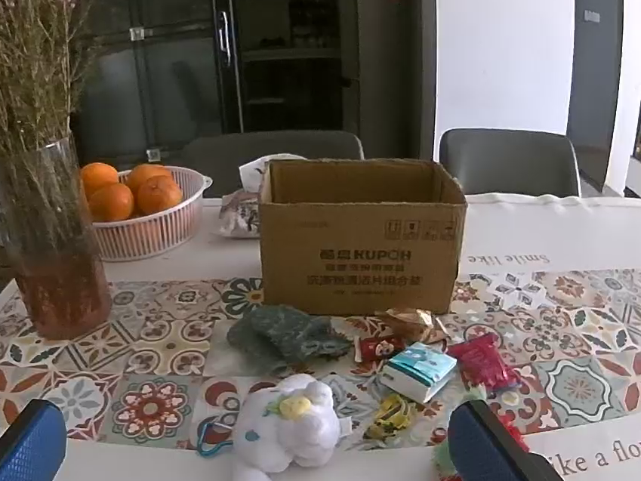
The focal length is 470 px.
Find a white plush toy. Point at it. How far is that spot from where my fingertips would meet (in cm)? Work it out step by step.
Where the fingertips would meet: pixel (255, 392), depth ~ 13.1 cm
White plush toy: pixel (285, 424), depth ~ 36.1 cm
Forward = object depth - fingertip depth = 36.1 - 13.1 = 23.0 cm
Right of the fingertips ~ 2.3 cm
Down from the fingertips ~ 8.8 cm
Total distance = sqrt(forward**2 + right**2 + down**2) = sqrt(23.0**2 + 2.3**2 + 8.8**2) = 24.7 cm
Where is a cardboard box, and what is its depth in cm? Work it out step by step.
Location: (356, 237)
Edge pixels: (260, 238), (462, 236)
Size in the image = sqrt((462 - 260)**2 + (238 - 236)**2) = 202 px
Actual size ~ 22.8 cm
Depth = focal length * actual size / size in the image = 470 * 22.8 / 202 = 53.0 cm
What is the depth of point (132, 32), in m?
1.59
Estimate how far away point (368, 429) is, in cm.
41.2
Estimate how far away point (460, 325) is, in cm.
53.2
